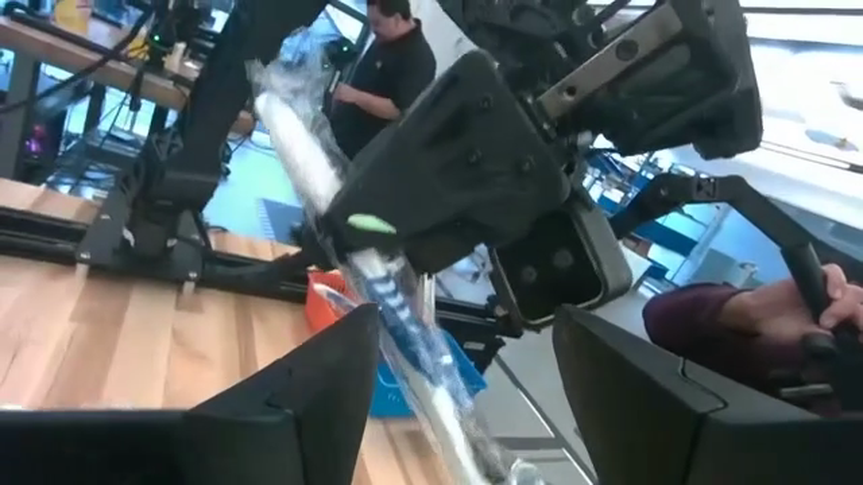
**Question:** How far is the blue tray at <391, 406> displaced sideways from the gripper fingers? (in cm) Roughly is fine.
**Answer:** Left 6 centimetres.

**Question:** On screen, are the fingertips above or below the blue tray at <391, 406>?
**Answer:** Above.

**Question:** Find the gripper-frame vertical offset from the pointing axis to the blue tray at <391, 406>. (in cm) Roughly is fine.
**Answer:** Down 27 centimetres.

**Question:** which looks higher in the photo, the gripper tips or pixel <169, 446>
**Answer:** The gripper tips.

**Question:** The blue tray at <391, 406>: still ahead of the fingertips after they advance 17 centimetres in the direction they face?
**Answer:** Yes.

